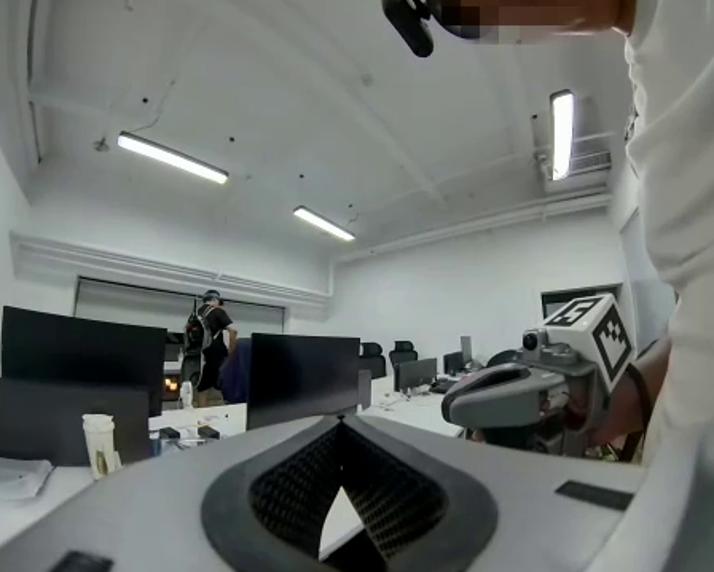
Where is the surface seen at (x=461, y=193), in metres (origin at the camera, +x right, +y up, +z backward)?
(1.700, 1.496, -3.639)

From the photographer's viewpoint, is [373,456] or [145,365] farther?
[145,365]

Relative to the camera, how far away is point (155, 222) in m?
2.759

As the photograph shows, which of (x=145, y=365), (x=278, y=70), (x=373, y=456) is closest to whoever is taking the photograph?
(x=373, y=456)

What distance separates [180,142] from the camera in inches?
89.28

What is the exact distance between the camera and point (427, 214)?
4044 mm

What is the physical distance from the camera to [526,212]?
2918 millimetres

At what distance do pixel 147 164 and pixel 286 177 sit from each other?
2.008 m

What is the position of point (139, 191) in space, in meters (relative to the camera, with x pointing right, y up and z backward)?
(-3.107, 1.397, -2.568)

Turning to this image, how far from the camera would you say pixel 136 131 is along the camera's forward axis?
190.5cm

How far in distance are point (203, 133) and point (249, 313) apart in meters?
3.073

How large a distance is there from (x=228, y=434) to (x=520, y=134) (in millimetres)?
3936

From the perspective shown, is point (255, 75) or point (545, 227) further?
point (545, 227)

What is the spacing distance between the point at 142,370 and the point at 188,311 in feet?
11.007

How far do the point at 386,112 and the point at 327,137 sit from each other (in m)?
0.749

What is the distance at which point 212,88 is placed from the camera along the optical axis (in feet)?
5.718

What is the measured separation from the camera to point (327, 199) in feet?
12.588

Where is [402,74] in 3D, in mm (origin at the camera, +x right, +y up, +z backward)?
(466, 2023, -1864)

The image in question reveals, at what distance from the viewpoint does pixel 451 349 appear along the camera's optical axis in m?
3.466

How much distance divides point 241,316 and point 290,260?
4.625 ft

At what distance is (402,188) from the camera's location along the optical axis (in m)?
3.623

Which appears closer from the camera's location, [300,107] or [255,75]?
[255,75]

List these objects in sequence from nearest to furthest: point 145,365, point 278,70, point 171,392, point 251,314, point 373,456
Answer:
point 373,456
point 145,365
point 278,70
point 171,392
point 251,314
